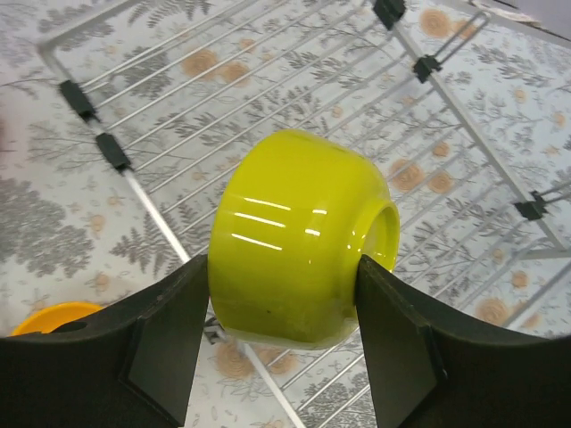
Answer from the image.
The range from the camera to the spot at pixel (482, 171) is 16.0 inches.
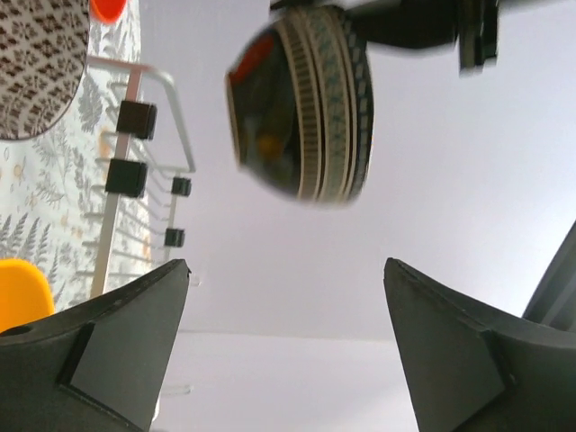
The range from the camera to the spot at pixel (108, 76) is 16.6 inches.
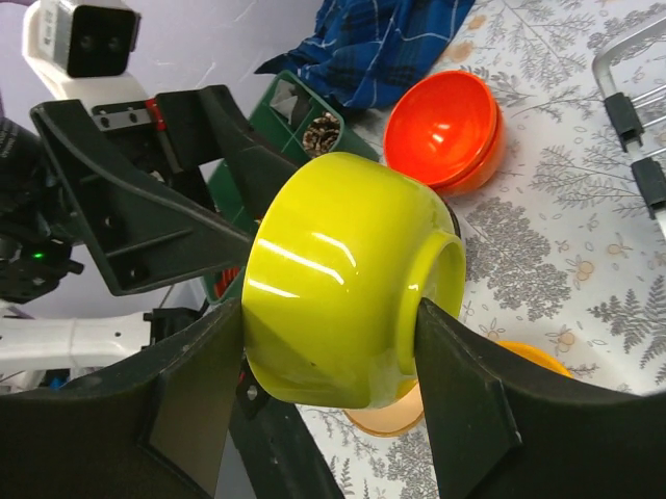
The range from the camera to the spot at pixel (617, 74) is 14.0 inches.
